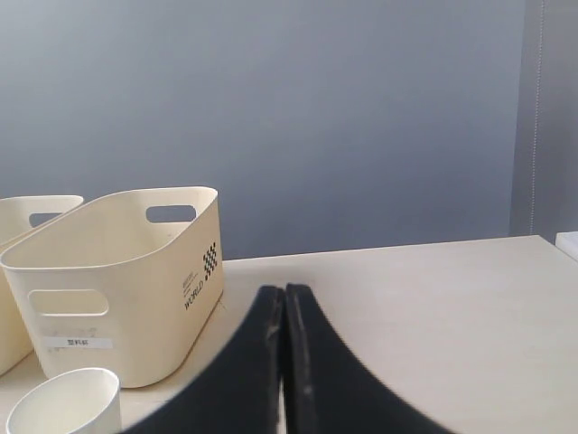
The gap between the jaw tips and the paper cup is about 0.313 metres.
